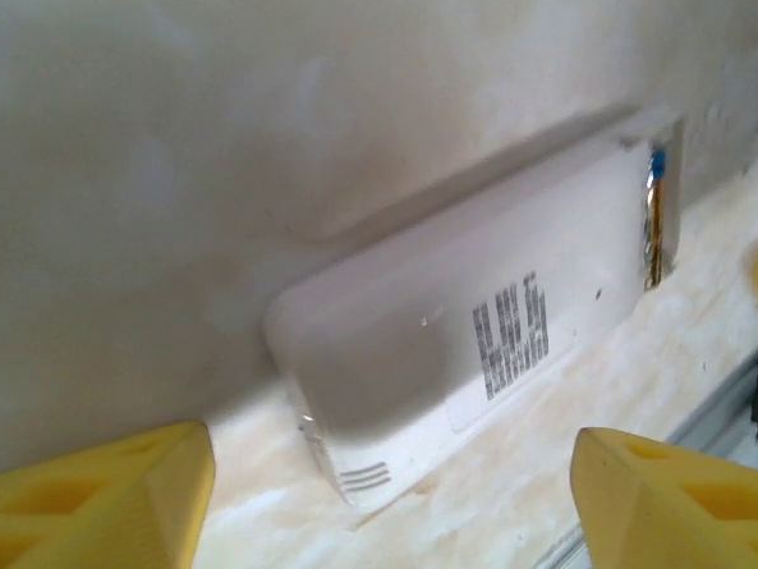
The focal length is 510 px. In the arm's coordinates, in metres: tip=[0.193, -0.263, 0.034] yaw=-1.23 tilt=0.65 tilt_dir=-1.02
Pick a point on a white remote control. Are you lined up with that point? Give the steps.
White remote control: at (474, 326)
Spot straight below the gripper: (379, 437)
Gap right in the image: about 0.023 m
Gap up in the image: about 0.018 m
Image right, in the arm's axes = (cos(yaw), sin(yaw)) = (cos(-1.23), sin(-1.23)) = (0.334, -0.942)
Image up, in the arm's axes = (-sin(yaw), cos(yaw)) = (0.942, 0.334)
Move = gap right * image right + gap up * image up = 0.023 * (0.334, -0.942) + 0.018 * (0.942, 0.334) = (0.025, -0.016) m
New position = tip + move = (0.193, -0.263) + (0.025, -0.016) = (0.218, -0.279) m
Distance to move = sqrt(0.025^2 + (-0.016)^2) = 0.030 m
Lined up (within 0.02 m)? 0.030 >= 0.02, so no
